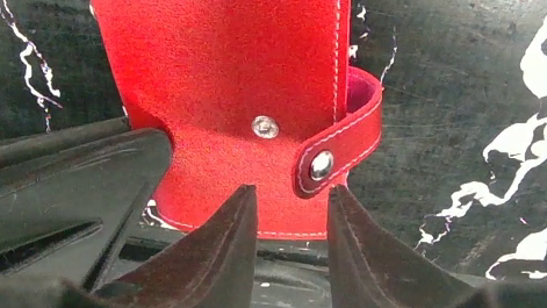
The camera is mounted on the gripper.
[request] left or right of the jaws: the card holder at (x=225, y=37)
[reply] Left.
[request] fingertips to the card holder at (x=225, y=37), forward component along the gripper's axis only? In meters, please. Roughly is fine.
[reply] 0.03 meters.
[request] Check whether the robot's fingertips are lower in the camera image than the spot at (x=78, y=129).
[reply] Yes.
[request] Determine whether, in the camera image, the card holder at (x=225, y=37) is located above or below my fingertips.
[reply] Above.
